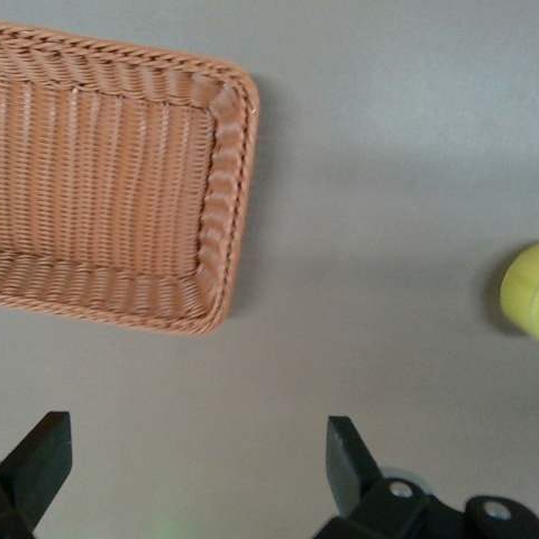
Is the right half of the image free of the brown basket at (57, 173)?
yes
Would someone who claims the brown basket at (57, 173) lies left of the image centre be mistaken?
no
